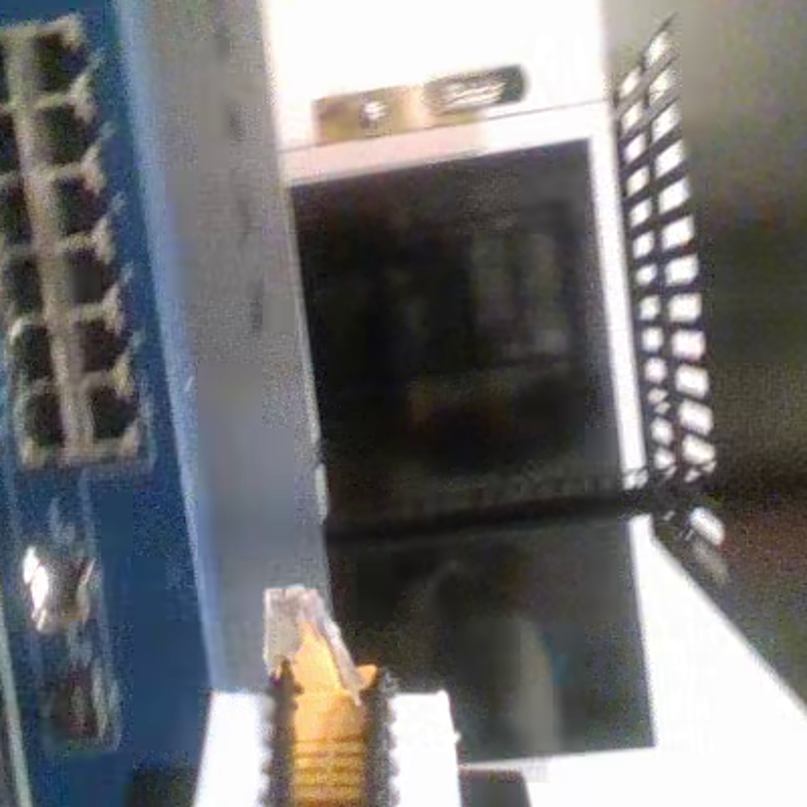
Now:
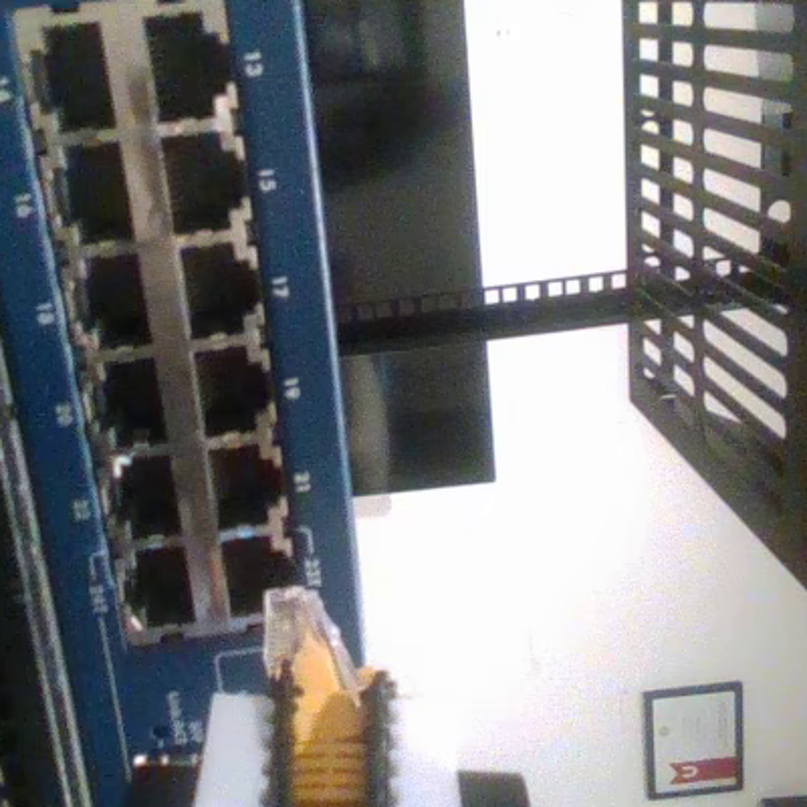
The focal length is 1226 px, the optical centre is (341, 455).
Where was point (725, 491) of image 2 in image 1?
[705, 586]
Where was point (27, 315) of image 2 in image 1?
out of view
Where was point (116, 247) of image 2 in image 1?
[13, 179]
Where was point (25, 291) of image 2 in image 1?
out of view
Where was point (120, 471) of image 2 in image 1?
[18, 336]
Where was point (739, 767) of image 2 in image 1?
out of view
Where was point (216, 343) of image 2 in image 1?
[78, 243]
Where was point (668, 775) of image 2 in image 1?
out of view
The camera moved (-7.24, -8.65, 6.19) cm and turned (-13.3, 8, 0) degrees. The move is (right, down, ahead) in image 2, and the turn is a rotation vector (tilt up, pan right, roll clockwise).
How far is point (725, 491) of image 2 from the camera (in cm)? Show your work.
Same point in image 1: (705, 586)
Lens distortion: small
Corrected for the turn = (705, 586) rotated by (13.3, -8, 0) degrees = (525, 300)
Parallax in x = 525 - 725 = -200 px
Pixels from centre = 525 - 341 = 184 px
Depth = (focal length * move right - pixels from centre * move ahead) / parallax = (1226 * (-7.24) - 184 * 6.19) / (-200) = (-8876.24 - 1138.96) / (-200) = -10015.2 / (-200) = 50.1 cm
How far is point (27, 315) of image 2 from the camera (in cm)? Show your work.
Same point in image 1: out of view, so can't triangulate
Depth ~ 16.6 cm
